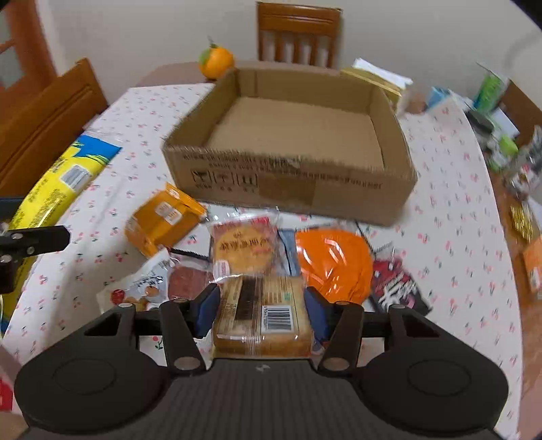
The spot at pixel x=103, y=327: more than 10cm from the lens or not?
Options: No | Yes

No

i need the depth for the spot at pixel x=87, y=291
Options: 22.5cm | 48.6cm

22.5cm

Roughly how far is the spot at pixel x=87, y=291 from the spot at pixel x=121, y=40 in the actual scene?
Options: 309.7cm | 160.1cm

160.1cm

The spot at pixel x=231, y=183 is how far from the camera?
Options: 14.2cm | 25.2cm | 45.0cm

25.2cm

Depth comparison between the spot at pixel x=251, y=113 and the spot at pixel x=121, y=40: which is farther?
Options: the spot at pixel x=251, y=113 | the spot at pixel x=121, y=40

the spot at pixel x=121, y=40

